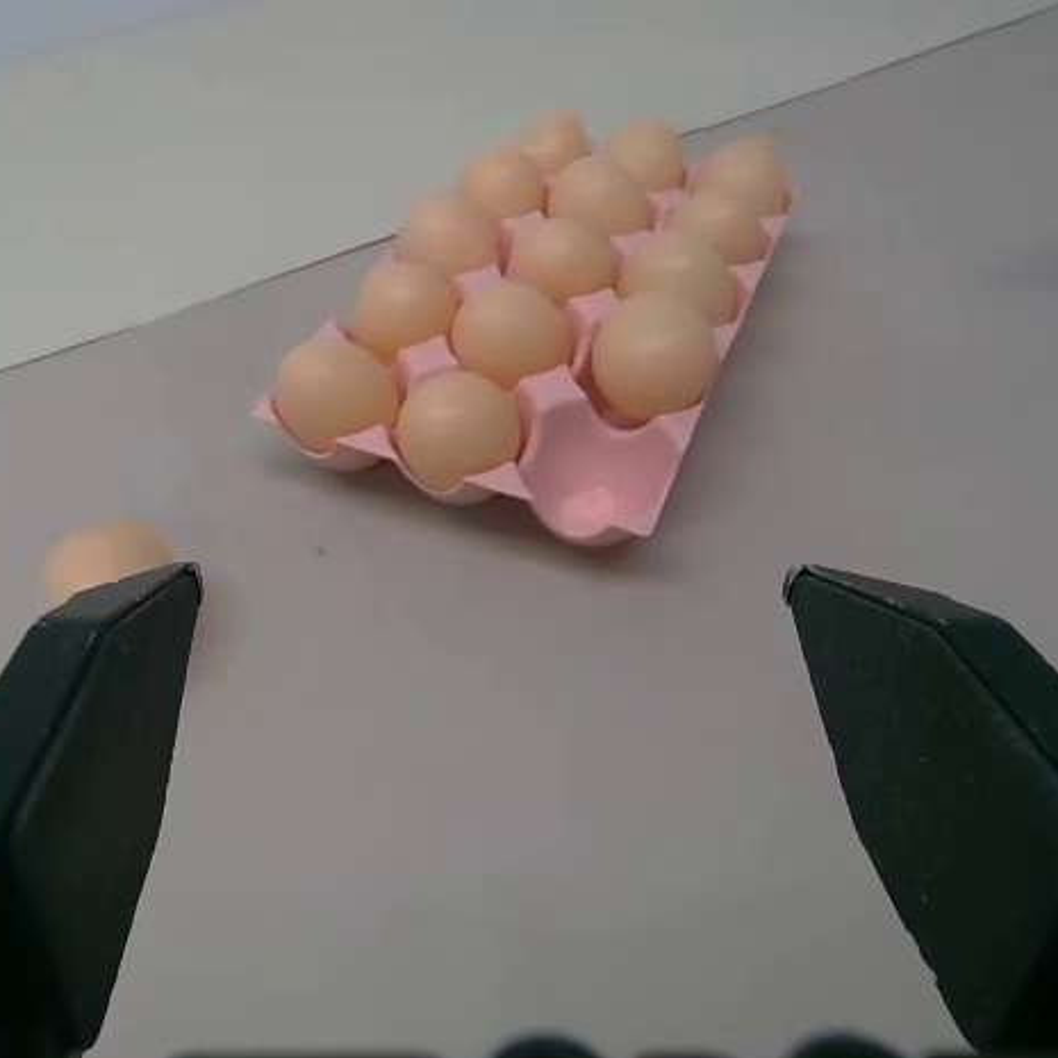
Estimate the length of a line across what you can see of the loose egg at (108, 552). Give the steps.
Physical size ~ 3.5 cm
Edge pixels: (41, 577), (161, 534)
Apparent size = sqrt((161 - 41)**2 + (577 - 534)**2) = 127 px
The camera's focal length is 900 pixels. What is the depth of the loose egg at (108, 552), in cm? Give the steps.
Depth = focal length * physical size / apparent size = 900 * 3.5 / 127 = 24.8 cm
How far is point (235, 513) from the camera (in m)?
0.304
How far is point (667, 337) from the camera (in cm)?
27.8
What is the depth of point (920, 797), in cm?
7.8
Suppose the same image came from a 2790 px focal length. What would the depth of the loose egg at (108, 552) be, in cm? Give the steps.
Depth = focal length * physical size / apparent size = 2790 * 3.5 / 127 = 76.9 cm
